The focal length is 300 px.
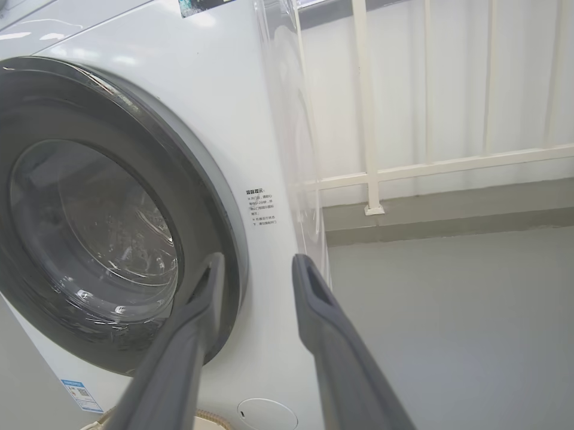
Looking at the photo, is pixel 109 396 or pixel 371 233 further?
pixel 371 233

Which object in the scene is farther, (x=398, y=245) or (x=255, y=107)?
(x=398, y=245)

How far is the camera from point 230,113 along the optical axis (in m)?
0.302

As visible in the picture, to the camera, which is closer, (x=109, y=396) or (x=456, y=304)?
(x=109, y=396)

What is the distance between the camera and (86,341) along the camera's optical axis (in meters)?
0.448

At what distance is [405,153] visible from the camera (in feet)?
3.667

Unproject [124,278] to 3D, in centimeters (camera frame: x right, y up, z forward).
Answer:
(-29.3, -11.5, 49.9)

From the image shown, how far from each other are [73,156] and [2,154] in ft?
0.284

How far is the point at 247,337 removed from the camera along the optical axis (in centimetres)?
42.9

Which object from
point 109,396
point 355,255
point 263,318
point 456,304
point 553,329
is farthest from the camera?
point 355,255

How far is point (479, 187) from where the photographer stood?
1215 mm

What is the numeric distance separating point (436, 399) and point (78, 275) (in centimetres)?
69.6

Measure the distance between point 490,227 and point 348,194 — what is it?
18.97 inches

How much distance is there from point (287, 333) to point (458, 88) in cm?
99.3

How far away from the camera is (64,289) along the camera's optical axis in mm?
452

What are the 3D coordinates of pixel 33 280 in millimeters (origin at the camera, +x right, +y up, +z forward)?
(-422, -111, 436)

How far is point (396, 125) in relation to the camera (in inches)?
42.52

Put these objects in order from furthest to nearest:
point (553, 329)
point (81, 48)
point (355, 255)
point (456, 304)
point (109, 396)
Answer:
point (355, 255) > point (456, 304) > point (553, 329) > point (109, 396) > point (81, 48)

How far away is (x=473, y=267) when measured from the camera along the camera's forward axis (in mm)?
920

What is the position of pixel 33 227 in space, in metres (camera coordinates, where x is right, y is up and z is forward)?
(-0.415, -0.020, 0.427)

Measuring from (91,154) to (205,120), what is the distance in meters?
0.214

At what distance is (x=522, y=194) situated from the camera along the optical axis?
1137mm

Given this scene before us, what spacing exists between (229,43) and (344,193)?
0.977 m
